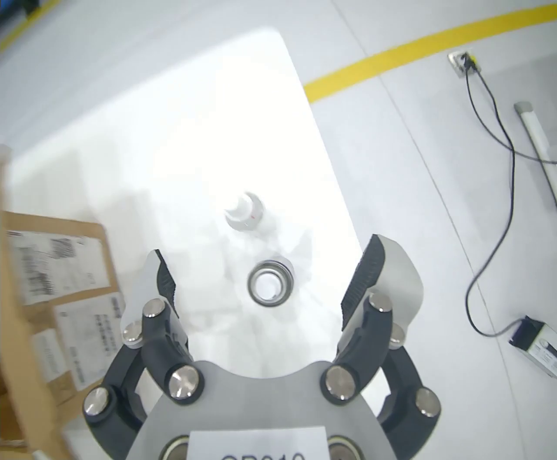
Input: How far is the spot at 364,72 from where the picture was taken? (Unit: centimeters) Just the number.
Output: 86.2
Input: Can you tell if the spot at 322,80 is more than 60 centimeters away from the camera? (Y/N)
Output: Y
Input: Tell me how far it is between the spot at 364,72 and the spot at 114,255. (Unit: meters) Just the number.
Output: 1.097
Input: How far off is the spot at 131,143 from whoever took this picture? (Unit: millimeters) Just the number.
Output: 320
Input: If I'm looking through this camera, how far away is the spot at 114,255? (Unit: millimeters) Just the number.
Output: 318
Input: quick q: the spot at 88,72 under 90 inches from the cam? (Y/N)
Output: Y
